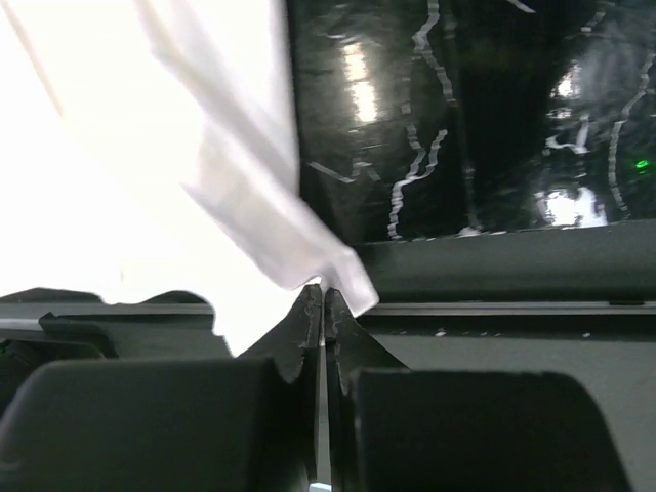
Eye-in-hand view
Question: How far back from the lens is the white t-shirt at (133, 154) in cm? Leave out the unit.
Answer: 16

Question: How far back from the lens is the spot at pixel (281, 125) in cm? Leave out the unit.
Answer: 14

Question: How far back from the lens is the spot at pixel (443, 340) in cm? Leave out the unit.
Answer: 16

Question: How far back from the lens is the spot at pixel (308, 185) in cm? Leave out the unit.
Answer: 15

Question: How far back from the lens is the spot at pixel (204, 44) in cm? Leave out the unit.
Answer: 13

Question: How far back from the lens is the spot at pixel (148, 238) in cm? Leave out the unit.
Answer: 19

